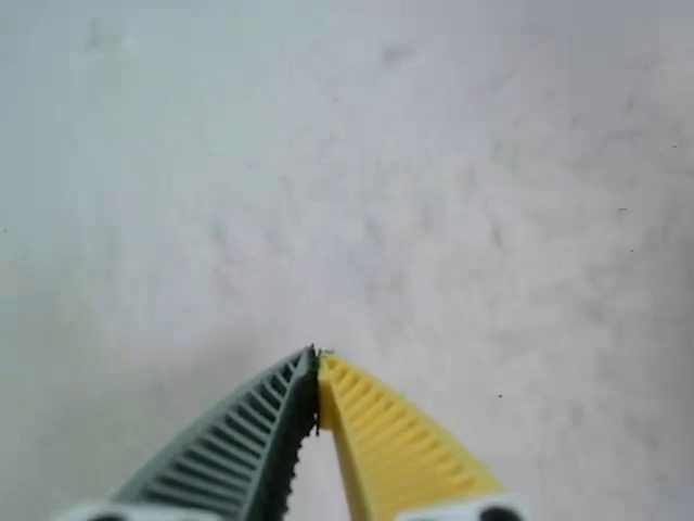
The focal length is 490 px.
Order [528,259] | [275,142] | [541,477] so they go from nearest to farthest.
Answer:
[541,477]
[528,259]
[275,142]

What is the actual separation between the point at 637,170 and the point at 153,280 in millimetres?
183

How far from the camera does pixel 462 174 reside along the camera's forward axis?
0.616ft

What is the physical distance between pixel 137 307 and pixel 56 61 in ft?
0.449

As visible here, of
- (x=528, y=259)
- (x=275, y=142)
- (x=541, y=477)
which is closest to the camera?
(x=541, y=477)

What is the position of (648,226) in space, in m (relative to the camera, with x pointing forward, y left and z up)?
(0.173, -0.106, 0.013)

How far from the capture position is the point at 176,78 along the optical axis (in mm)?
219

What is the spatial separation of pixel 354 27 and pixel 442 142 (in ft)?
0.240

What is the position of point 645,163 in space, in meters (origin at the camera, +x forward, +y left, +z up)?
(0.183, -0.111, 0.037)

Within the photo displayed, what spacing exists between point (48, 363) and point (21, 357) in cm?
1.1

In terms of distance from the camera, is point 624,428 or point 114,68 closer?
point 624,428

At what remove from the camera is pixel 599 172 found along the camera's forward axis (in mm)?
183

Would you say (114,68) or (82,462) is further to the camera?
(114,68)

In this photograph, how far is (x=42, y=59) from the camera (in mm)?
231

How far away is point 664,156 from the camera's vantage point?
183mm

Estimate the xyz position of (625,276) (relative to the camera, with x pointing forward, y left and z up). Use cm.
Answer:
(16.7, -9.4, -0.5)

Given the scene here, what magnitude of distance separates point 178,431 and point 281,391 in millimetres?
67

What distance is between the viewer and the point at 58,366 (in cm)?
16.9

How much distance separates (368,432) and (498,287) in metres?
0.090

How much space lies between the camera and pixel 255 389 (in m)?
0.106

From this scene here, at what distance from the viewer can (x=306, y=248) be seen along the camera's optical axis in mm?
181

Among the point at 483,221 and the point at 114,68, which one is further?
the point at 114,68

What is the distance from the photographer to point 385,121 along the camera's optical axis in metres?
0.201
